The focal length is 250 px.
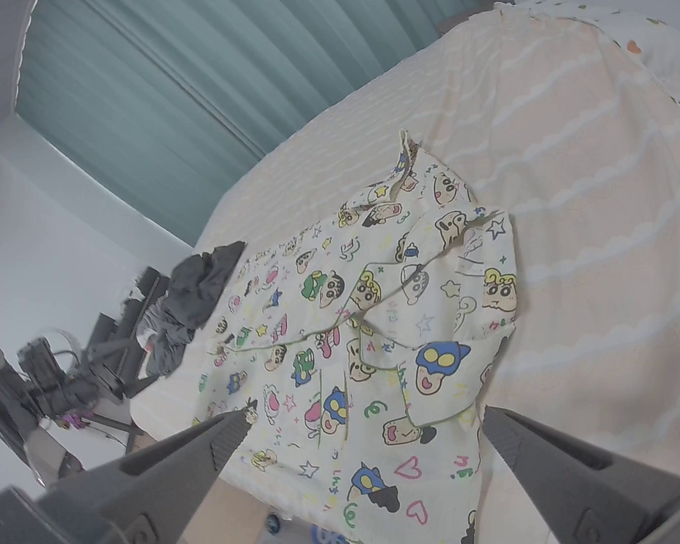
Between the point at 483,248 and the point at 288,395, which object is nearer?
the point at 483,248

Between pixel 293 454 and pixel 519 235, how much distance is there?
0.356 metres

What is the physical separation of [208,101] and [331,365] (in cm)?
192.0

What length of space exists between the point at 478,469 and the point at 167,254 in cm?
305.2

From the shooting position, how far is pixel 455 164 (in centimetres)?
34.2

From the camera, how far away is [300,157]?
3.040ft

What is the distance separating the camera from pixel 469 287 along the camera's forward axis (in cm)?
21.8

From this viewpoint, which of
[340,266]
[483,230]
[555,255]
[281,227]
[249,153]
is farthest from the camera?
[249,153]

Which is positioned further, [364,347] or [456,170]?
[456,170]

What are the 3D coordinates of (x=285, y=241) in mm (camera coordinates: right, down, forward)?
(-121, -67, 561)

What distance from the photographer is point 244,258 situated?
71.6 centimetres

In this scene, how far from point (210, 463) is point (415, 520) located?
0.617 ft

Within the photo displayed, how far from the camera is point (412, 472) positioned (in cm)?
16.5

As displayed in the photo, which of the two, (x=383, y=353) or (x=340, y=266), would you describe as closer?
(x=383, y=353)

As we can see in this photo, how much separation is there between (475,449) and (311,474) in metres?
0.180

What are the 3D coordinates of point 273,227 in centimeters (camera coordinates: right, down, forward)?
(-18.2, -12.1, 68.7)

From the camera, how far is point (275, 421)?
0.309m

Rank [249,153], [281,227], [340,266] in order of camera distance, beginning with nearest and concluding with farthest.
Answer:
[340,266]
[281,227]
[249,153]

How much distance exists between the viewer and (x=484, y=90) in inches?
13.36

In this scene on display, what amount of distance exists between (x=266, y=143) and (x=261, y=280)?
154.2 cm

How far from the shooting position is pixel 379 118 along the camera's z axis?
65.7 centimetres

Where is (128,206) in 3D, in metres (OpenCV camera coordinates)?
(-2.226, -0.713, 2.225)

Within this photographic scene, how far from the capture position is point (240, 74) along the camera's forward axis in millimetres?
1307
